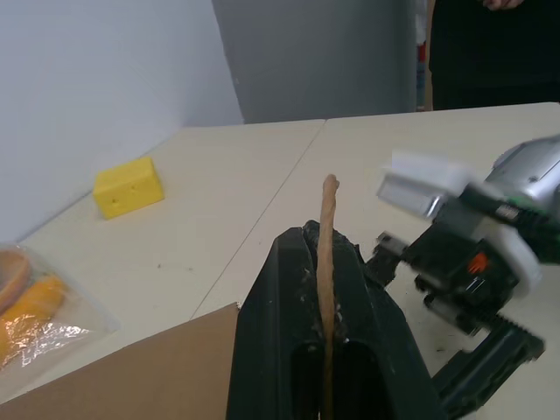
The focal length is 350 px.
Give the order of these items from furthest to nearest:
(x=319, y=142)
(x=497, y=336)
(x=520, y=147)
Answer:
(x=319, y=142)
(x=520, y=147)
(x=497, y=336)

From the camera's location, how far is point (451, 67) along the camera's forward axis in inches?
34.64

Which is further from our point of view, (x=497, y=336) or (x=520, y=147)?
(x=520, y=147)

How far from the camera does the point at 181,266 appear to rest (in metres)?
0.43

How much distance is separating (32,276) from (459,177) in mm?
456

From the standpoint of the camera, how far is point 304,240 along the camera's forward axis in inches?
3.06

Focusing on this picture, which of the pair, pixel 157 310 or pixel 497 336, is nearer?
pixel 497 336

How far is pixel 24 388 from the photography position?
0.32 metres

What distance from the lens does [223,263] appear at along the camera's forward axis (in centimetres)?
41.5

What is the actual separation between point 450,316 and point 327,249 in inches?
5.99

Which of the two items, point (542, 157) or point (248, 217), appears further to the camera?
point (248, 217)

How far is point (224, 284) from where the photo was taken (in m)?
0.38

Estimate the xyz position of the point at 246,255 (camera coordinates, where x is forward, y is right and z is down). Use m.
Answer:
(0.419, -0.042, 0.056)

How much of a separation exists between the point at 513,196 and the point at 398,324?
0.522 feet

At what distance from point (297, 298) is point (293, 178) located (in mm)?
501

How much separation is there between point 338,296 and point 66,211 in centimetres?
71.0

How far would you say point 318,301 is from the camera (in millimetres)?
61

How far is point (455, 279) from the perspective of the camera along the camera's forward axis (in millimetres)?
168

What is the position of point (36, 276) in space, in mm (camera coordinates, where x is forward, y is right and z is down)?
(407, -289, 81)

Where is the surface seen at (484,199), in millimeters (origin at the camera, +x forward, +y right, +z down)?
(174, 101, -4)

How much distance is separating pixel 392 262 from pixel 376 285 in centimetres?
13.9

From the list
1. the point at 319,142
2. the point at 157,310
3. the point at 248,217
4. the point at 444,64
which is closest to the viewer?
the point at 157,310

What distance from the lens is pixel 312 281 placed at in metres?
0.07
